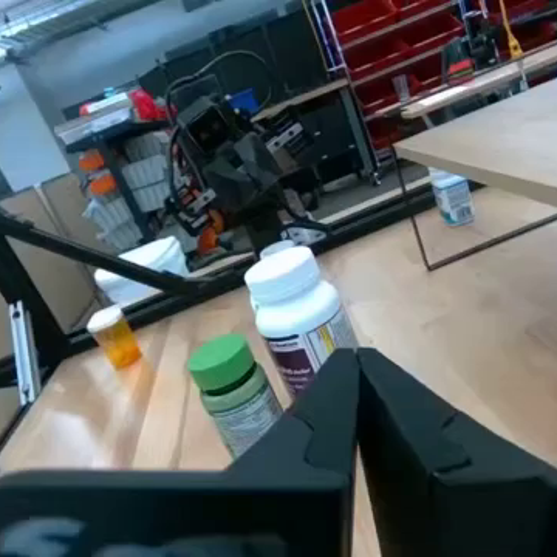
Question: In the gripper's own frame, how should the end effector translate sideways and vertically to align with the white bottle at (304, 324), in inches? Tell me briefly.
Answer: Go 0.5 inches left and 3.5 inches down.

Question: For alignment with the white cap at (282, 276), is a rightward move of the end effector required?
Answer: Nope

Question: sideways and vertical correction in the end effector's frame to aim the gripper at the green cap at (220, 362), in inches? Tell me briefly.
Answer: Go 2.6 inches left and 4.3 inches down.

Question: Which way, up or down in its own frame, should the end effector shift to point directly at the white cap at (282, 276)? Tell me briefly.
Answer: Shift down.

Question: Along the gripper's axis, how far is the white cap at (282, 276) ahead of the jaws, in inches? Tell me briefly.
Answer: Around 8.6 inches forward.

